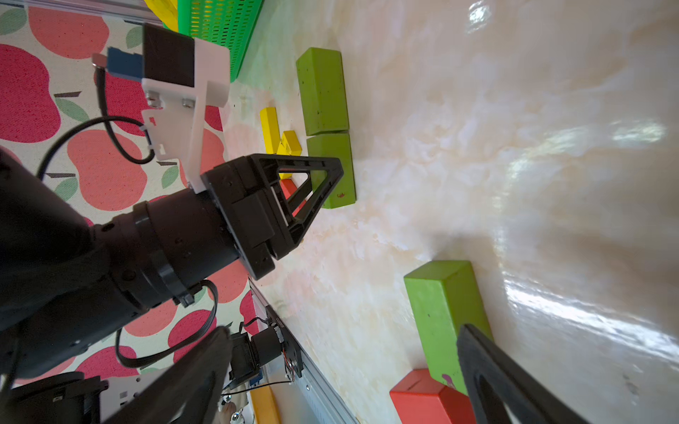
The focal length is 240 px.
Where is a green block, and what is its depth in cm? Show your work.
Location: (442, 287)
Opposite edges: (419, 336), (486, 317)
Size in the image = √((486 − 419)² + (336 − 317)²) = 70 px
Real size ≈ 4.1 cm
Depth = focal length × real size ÷ size in the image = 240 × 4.1 ÷ 70 = 14.1 cm
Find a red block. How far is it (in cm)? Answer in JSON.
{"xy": [425, 401], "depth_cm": 15.9}
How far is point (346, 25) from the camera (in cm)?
19.4
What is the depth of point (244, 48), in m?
0.379
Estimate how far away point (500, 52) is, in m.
0.114
